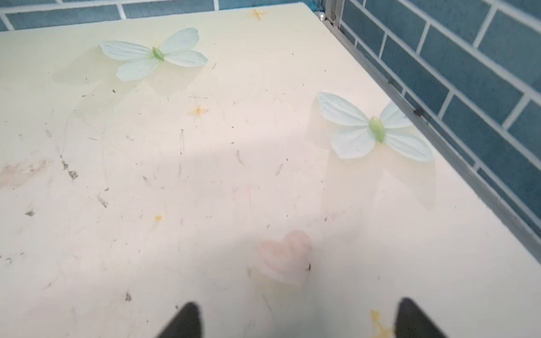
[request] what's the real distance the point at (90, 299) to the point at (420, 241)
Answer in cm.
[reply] about 20.1 centimetres
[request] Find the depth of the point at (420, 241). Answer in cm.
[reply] about 18.9 centimetres
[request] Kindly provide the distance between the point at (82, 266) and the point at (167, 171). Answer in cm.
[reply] about 7.4 centimetres
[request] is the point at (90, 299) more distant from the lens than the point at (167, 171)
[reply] no
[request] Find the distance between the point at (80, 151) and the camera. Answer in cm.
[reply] about 23.6 centimetres
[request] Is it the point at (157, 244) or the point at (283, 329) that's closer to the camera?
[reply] the point at (283, 329)
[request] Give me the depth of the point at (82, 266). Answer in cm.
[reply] about 18.1 centimetres
